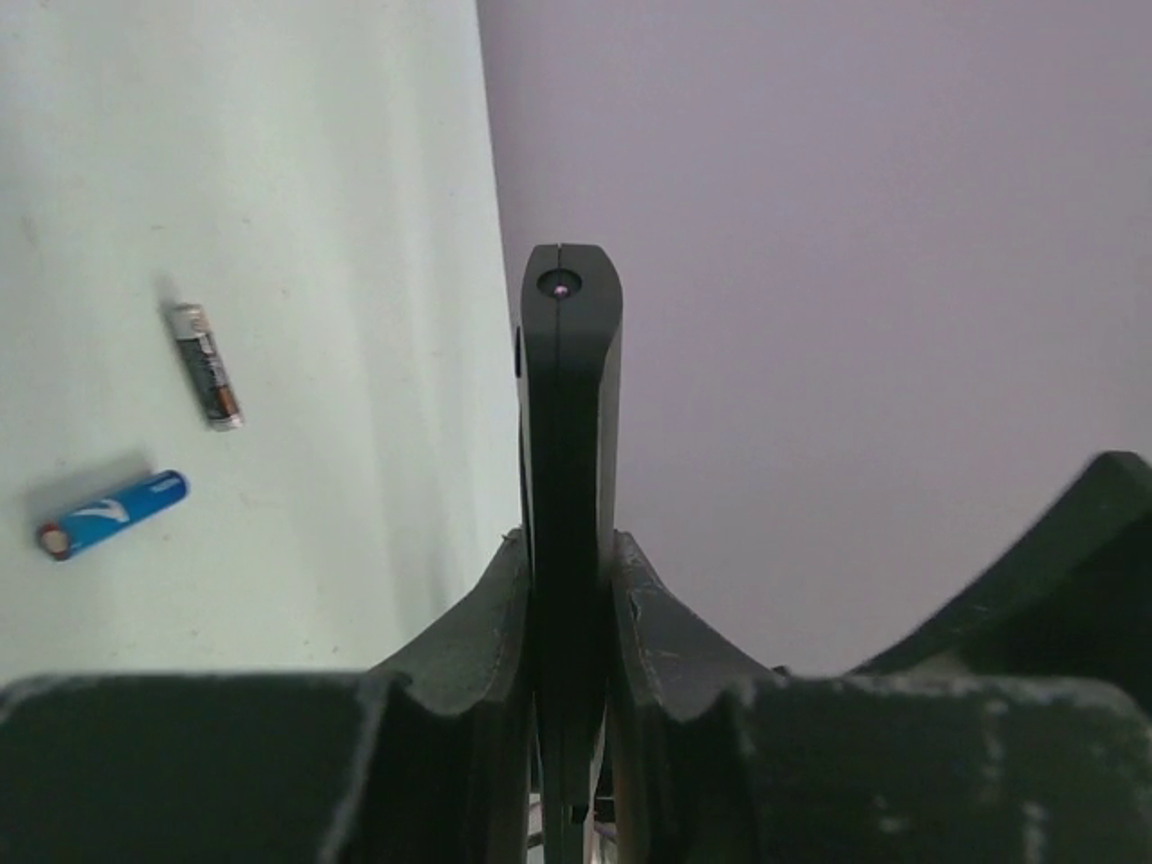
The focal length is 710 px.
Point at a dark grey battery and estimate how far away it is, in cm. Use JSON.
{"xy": [186, 319], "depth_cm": 22.2}
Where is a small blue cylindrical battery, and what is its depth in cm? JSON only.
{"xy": [85, 526], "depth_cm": 17.7}
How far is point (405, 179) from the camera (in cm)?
42.8
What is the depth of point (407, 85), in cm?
44.1
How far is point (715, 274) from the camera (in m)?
0.690
